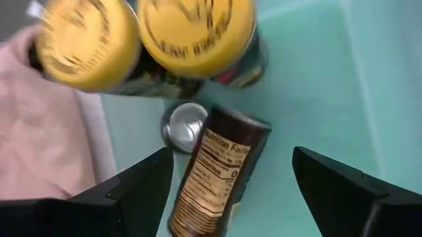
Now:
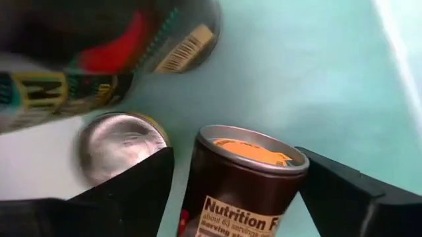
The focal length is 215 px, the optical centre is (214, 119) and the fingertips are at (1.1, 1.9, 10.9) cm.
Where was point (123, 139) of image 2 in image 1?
[188, 119]
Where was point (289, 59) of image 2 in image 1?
[300, 90]
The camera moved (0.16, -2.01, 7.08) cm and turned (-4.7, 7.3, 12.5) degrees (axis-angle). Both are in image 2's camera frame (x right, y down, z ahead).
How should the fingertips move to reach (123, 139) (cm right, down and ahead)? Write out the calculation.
Match in image 1: (188, 119)
Lens distortion: small
Without the rotation = (188, 119) rotated by (4.7, -7.3, -12.5) degrees = (158, 110)
Shift in x = 158 - 123 = 35 px
Pixels from centre = 158 - 214 = -56 px
Depth = (focal length × move right - pixels from centre × move ahead) / shift = (215 × 0.16 - (-56) × 7.08) / 35 = (34.4 - (-396.48)) / 35 = 430.88 / 35 = 12.3 cm
Right of the camera = (x - centre x) × depth / focal length = (123 - 214) × 12.3 / 215 = -5.2 cm
Down from the camera = (y - centre y) × depth / focal length = (139 - 119) × 12.3 / 215 = 1.1 cm
From the fingertips = (right, down, depth) - fingertips = (-5.2, 1.1, 12.3) - (1.1, 1.9, 10.9) = (-6.3, -0.8, 1.4) cm
Would the fingertips close on that exact spot? no
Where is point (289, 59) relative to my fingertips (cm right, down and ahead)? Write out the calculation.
Match in image 1: (300, 90)
Lens distortion: small
Without the rotation = (300, 90) rotated by (4.7, -7.3, -12.5) degrees = (261, 59)
Shift in x = 261 - 289 = -28 px
Pixels from centre = 261 - 214 = 47 px
Depth = (focal length × move right - pixels from centre × move ahead) / shift = (215 × 0.16 - 47 × 7.08) / (-28) = (34.4 - 332.76) / (-28) = -298.36 / (-28) = 10.7 cm
Right of the camera = (x - centre x) × depth / focal length = (289 - 214) × 10.7 / 215 = 3.7 cm
Down from the camera = (y - centre y) × depth / focal length = (59 - 119) × 10.7 / 215 = -3.0 cm
From the fingertips = (right, down, depth) - fingertips = (3.7, -3.0, 10.7) - (1.1, 1.9, 10.9) = (2.6, -4.9, -0.2) cm
Would the fingertips close on that exact spot? no
